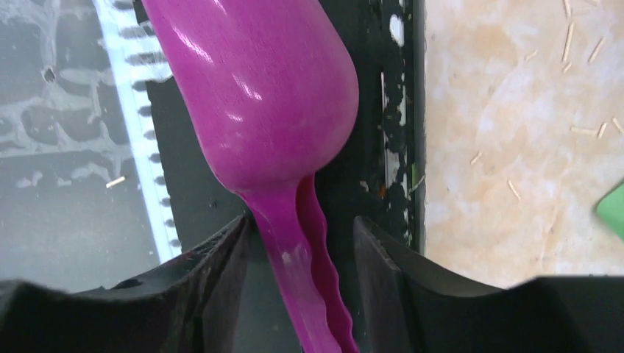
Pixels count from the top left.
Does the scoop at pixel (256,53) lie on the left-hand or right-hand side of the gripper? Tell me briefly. Looks like left.
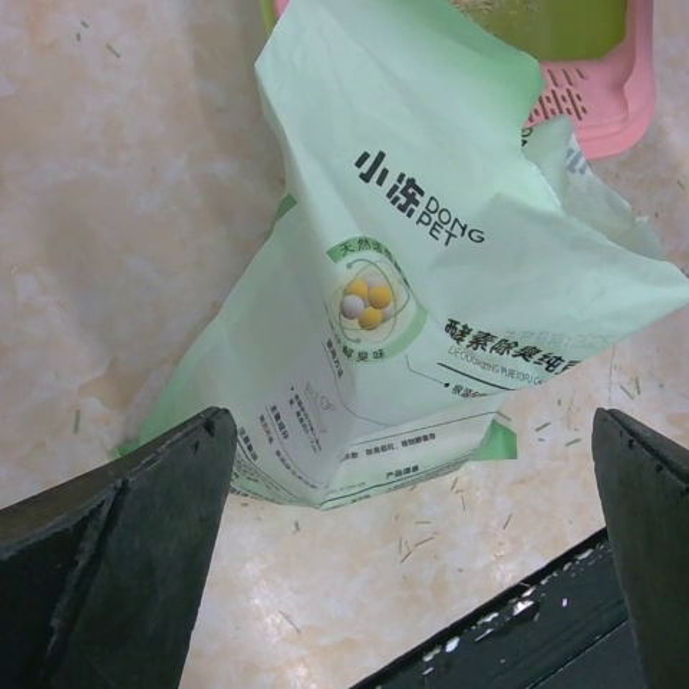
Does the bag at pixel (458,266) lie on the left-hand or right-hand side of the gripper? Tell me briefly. Looks like right.
